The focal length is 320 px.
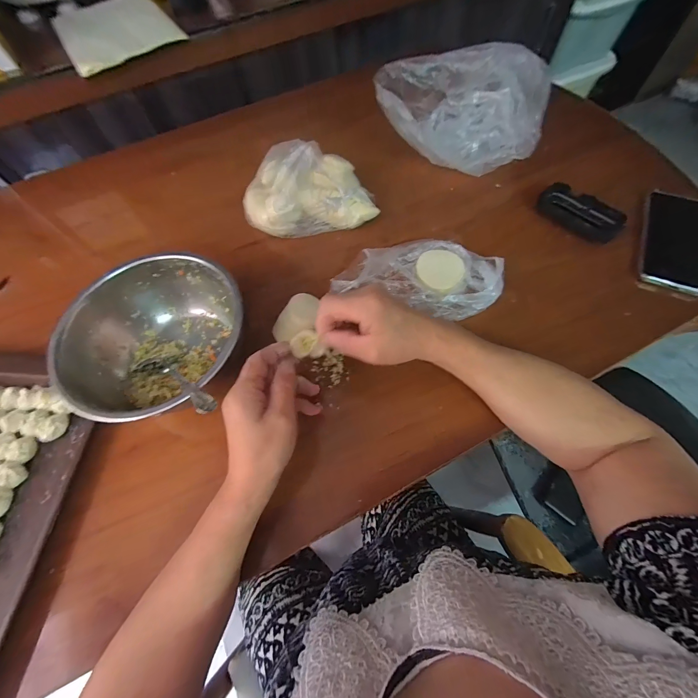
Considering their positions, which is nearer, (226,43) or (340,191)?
(340,191)

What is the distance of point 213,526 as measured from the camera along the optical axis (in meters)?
0.26

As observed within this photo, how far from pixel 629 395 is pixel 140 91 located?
47.84 inches

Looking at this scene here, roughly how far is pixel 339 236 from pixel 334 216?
0.03m

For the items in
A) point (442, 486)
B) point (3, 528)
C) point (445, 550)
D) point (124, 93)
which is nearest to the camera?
point (445, 550)

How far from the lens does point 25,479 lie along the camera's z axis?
33.4 centimetres

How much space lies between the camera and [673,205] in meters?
0.43

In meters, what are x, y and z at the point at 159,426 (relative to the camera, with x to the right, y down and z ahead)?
(-0.232, 0.096, 0.392)

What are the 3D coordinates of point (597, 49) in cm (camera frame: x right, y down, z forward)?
(83.8, -101.1, 108.1)

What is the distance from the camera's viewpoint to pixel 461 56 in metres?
0.43

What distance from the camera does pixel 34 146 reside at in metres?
0.62

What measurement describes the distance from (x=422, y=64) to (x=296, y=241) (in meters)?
0.29

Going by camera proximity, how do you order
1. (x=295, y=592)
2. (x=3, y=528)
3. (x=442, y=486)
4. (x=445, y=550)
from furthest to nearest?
(x=442, y=486) > (x=295, y=592) > (x=3, y=528) > (x=445, y=550)

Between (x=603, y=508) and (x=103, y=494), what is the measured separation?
49.2cm

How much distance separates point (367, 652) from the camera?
0.762 ft

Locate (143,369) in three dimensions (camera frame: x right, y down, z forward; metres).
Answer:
(-0.239, 0.024, 0.372)

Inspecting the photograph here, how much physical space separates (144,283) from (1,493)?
254mm

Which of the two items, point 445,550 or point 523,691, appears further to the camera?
point 445,550

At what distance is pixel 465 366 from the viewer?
0.31 m

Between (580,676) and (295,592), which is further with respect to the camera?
(295,592)

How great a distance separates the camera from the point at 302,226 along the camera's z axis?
17.89 inches

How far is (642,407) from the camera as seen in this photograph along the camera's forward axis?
733mm

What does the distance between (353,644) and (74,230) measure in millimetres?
950
